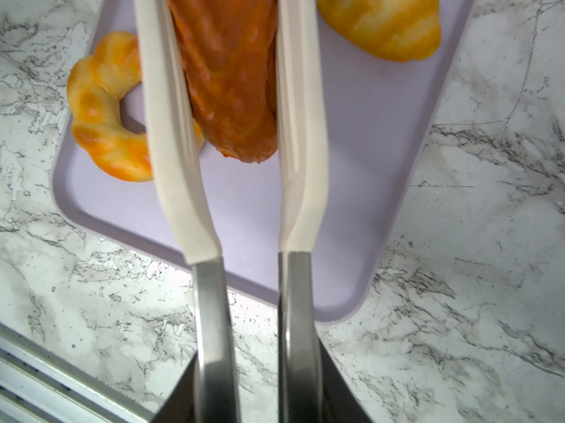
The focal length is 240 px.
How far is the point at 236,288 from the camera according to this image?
0.193 meters

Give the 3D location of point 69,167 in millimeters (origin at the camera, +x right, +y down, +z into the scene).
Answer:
(-181, -34, 185)

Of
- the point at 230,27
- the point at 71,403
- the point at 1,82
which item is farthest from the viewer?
the point at 71,403

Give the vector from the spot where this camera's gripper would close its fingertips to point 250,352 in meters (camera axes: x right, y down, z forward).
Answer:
(-0.019, 0.066, 0.111)

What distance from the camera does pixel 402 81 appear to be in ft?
0.633

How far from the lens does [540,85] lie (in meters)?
0.203

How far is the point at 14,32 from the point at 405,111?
33.3cm

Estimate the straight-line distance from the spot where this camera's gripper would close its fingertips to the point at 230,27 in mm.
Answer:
102

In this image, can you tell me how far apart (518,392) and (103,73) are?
0.406 metres

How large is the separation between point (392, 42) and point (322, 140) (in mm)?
152

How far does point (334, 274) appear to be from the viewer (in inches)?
7.92

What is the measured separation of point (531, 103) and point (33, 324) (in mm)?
456

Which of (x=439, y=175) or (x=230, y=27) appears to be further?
(x=439, y=175)

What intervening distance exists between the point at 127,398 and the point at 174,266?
12.8cm

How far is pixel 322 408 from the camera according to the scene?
6.5cm

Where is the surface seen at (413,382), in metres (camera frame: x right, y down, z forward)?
(0.109, 0.135, 0.215)

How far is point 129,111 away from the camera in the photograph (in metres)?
0.185

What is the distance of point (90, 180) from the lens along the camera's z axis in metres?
0.189

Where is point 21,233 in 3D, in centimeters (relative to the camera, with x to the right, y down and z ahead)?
(-23.0, 1.8, 19.1)

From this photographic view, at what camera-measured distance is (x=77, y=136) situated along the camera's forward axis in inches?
6.33

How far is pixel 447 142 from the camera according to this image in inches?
7.97

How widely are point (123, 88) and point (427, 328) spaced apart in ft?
1.002

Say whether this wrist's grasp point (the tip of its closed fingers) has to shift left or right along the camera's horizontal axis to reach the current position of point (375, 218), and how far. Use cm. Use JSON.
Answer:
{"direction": "right", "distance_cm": 8.3}

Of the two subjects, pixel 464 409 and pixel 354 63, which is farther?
pixel 464 409

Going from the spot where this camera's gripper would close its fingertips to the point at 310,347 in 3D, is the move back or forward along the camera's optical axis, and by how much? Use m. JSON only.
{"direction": "back", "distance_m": 0.033}

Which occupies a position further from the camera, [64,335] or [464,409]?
[464,409]

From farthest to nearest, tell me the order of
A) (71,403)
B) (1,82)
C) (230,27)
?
(71,403), (1,82), (230,27)
